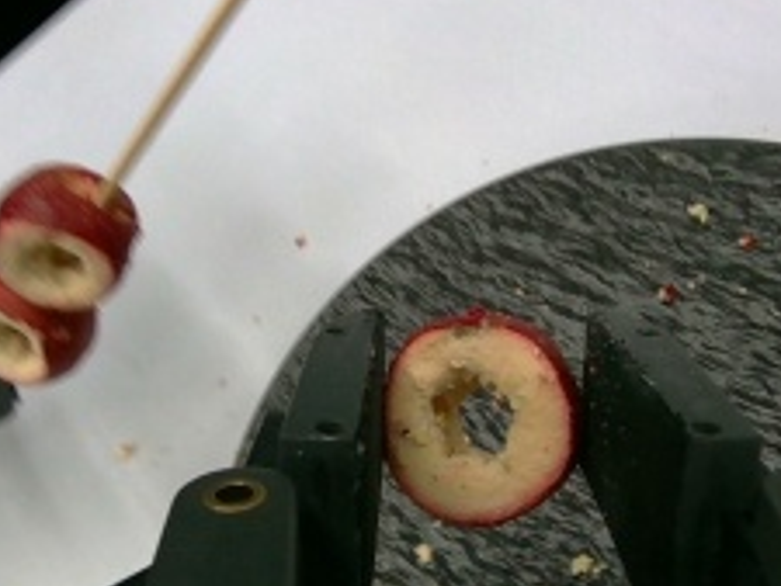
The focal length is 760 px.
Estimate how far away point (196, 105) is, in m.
0.328
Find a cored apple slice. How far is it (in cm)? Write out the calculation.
Position in the image: (477, 355)
Opposite edges: (482, 310), (482, 525)
Apparent size = 525 - 310 = 215 px
True size ≈ 2.9 cm
Depth = focal length * true size / apparent size = 760 * 2.9 / 215 = 10.3 cm
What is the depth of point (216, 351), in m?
0.256
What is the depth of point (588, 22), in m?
0.265
